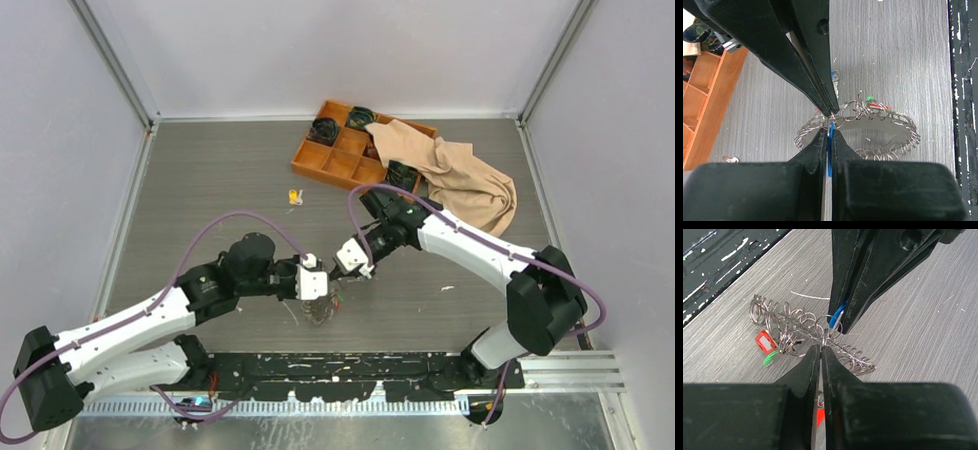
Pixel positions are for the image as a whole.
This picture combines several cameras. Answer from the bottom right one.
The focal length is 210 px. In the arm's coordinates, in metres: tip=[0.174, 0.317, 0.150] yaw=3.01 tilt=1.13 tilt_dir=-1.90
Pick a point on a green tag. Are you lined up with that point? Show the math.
Green tag: at (768, 359)
Spot straight below the gripper: (782, 359)
Gap right in the image ≈ -0.019 m
Gap up in the image ≈ -0.001 m
Image right, in the arm's axes = (cos(yaw), sin(yaw)) = (cos(3.01), sin(3.01)) = (-0.991, 0.131)
Image up, in the arm's axes = (-sin(yaw), cos(yaw)) = (-0.131, -0.991)
Move = gap right × image right + gap up × image up = -0.019 × (-0.991, 0.131) + (-0.001) × (-0.131, -0.991) = (0.019, -0.001) m
New position = tip + move = (0.174, 0.317) + (0.019, -0.001) = (0.193, 0.316) m
Distance to move = √(0.019² + (-0.001)²) = 0.019 m
Lined up (within 0.02 m)? 0.019 < 0.02, so yes
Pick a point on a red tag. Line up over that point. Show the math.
Red tag: at (765, 340)
Spot straight below the gripper: (782, 359)
Gap right in the image ≈ -0.025 m
Gap up in the image ≈ 0.023 m
Image right, in the arm's axes = (cos(yaw), sin(yaw)) = (cos(3.01), sin(3.01)) = (-0.991, 0.131)
Image up, in the arm's axes = (-sin(yaw), cos(yaw)) = (-0.131, -0.991)
Move = gap right × image right + gap up × image up = -0.025 × (-0.991, 0.131) + 0.023 × (-0.131, -0.991) = (0.022, -0.026) m
New position = tip + move = (0.174, 0.317) + (0.022, -0.026) = (0.196, 0.291) m
Distance to move = √(0.022² + (-0.026)²) = 0.034 m
Already lined up (within 0.02 m)? 0.034 ≥ 0.02, so no
